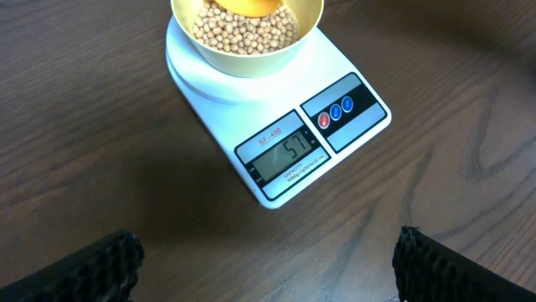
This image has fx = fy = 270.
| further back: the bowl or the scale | The scale |
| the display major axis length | 5.1 centimeters |
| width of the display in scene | 2.0 centimeters |
